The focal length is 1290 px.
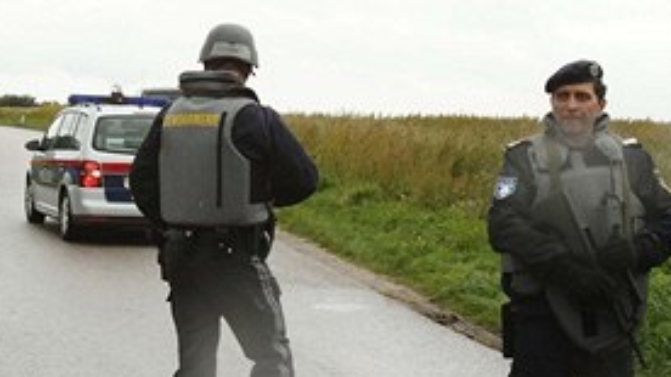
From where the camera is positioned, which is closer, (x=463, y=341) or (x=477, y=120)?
(x=463, y=341)

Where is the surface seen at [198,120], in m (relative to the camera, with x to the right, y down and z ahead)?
(-0.58, -0.29, 5.41)

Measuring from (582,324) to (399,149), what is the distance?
1659 centimetres

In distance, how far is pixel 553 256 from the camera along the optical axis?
474cm

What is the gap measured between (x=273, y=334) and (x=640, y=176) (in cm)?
166

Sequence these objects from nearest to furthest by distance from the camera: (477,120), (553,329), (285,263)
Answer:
(553,329) → (285,263) → (477,120)

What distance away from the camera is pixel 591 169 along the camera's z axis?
4.89 meters

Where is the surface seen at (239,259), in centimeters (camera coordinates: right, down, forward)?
(-41, 30, 547)

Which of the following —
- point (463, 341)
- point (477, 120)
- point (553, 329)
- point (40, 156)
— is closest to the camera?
point (553, 329)

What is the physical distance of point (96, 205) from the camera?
1535cm

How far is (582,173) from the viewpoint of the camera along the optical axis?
16.0 feet

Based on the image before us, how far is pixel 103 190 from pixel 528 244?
1118 cm

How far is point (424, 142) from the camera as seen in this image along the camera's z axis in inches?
880

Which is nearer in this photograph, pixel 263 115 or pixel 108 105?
pixel 263 115

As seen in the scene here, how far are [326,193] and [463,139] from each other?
3214mm

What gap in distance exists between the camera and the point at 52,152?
16331mm

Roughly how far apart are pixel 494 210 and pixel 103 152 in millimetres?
11145

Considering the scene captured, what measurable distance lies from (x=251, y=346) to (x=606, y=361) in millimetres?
1521

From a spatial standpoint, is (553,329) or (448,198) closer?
(553,329)

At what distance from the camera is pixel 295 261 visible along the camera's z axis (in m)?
14.4

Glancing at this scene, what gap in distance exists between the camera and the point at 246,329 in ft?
18.2

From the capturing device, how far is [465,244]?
46.2ft

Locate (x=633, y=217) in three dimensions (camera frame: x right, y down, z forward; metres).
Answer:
(1.10, 0.11, 4.88)
